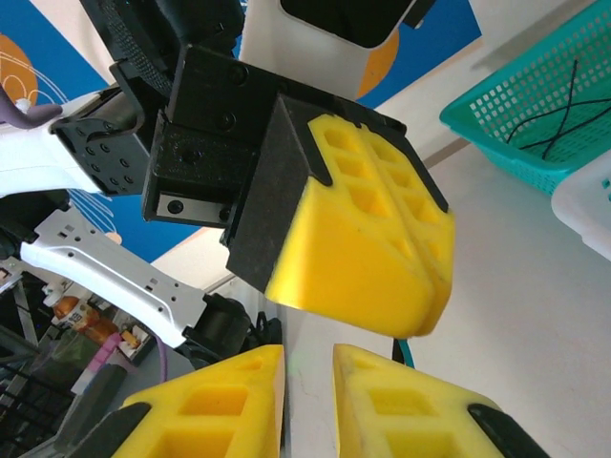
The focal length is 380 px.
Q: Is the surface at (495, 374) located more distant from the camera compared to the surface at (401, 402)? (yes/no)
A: Yes.
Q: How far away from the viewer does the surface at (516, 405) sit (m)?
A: 0.316 metres.
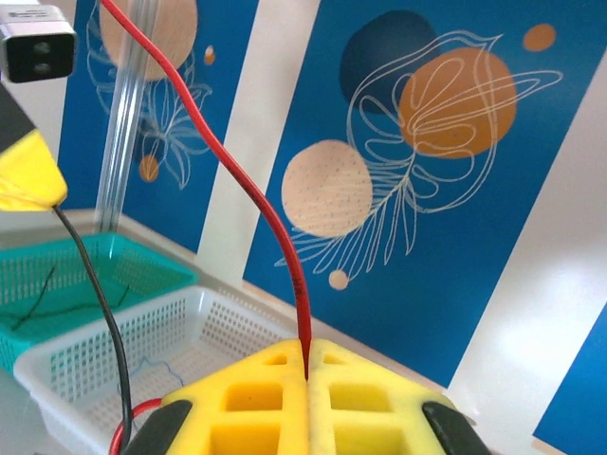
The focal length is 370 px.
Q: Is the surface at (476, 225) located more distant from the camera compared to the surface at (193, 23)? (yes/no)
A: No.
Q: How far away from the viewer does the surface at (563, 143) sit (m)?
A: 0.487 metres.
